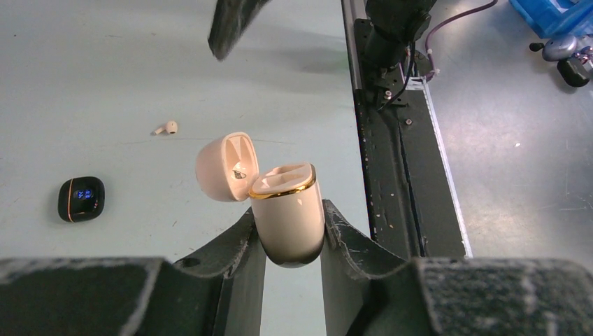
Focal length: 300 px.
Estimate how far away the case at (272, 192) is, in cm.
9.9
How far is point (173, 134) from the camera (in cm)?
41.4
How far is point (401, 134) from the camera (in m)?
0.456
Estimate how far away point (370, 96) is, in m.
0.483
